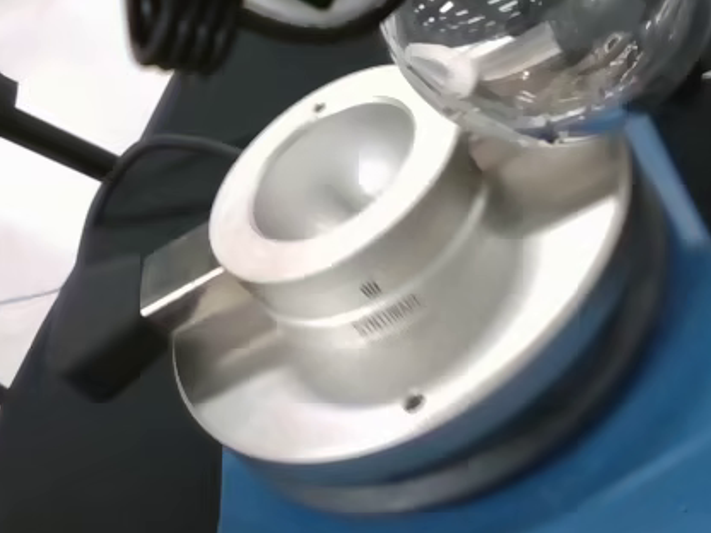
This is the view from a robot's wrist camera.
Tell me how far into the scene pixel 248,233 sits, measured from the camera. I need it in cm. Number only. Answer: 28.0
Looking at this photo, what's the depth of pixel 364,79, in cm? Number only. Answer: 29.9
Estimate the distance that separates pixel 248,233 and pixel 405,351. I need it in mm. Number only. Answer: 55
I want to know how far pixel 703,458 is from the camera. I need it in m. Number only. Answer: 0.236
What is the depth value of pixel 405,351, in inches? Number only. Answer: 10.2
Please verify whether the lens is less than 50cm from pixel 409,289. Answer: Yes.
